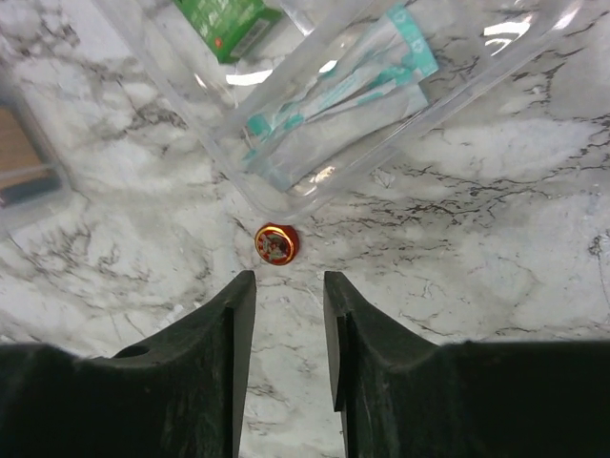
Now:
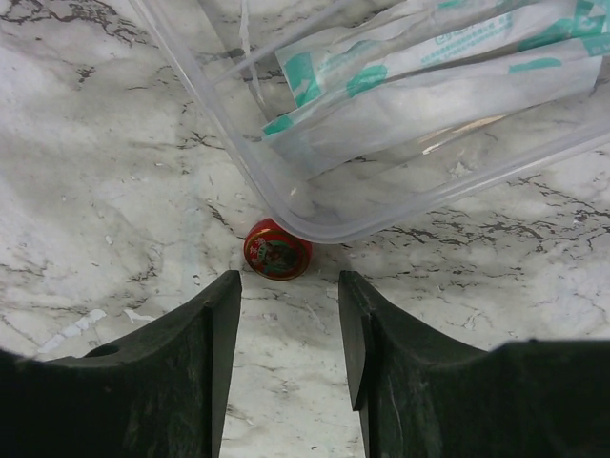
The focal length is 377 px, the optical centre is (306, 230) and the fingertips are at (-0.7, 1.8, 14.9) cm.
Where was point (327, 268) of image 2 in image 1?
[313, 255]
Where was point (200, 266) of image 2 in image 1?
[235, 263]
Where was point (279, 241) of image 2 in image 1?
[274, 235]
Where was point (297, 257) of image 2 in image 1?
[287, 245]
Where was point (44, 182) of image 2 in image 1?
[147, 216]
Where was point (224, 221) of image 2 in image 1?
[244, 228]
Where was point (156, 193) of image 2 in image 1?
[204, 214]
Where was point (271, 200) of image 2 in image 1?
[259, 206]
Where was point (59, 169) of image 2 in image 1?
[154, 206]
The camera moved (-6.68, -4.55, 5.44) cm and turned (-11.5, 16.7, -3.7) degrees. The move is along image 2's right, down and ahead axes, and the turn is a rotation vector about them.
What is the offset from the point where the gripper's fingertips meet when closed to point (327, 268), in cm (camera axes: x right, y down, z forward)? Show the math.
In image 1: (313, 255)
Lens distortion: small
With the camera's turn undone = (313, 255) rotated by (11.5, -16.7, 3.7) degrees = (201, 175)
Shift in x = 201 - 327 = -126 px
Pixels from centre = 201 - 306 = -105 px
Depth = (focal length * move right - pixels from centre * move ahead) / shift = (377 * (-6.68) - (-105) * 5.44) / (-126) = (-2518.36 - (-571.2)) / (-126) = -1947.16 / (-126) = 15.5 cm
Right of the camera = (x - centre x) * depth / focal length = (327 - 306) * 15.5 / 377 = 0.9 cm
Down from the camera = (y - centre y) * depth / focal length = (268 - 230) * 15.5 / 377 = 1.6 cm
From the fingertips = (right, down, depth) - fingertips = (0.9, 1.6, 15.5) - (-0.7, 1.8, 14.9) = (1.6, -0.2, 0.6) cm
Between the fingers? maybe
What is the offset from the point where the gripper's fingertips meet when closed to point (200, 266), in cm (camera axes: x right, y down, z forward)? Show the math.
In image 1: (235, 263)
Lens distortion: small
With the camera's turn undone = (235, 263) rotated by (11.5, -16.7, 3.7) degrees = (110, 177)
Shift in x = 110 - 200 = -90 px
Pixels from centre = 110 - 306 = -196 px
Depth = (focal length * move right - pixels from centre * move ahead) / shift = (377 * (-6.68) - (-196) * 5.44) / (-90) = (-2518.36 - (-1066.24)) / (-90) = -1452.12 / (-90) = 16.1 cm
Right of the camera = (x - centre x) * depth / focal length = (200 - 306) * 16.1 / 377 = -4.5 cm
Down from the camera = (y - centre y) * depth / focal length = (266 - 230) * 16.1 / 377 = 1.5 cm
From the fingertips = (right, down, depth) - fingertips = (-4.5, 1.5, 16.1) - (-0.7, 1.8, 14.9) = (-3.8, -0.3, 1.2) cm
Between the fingers? maybe
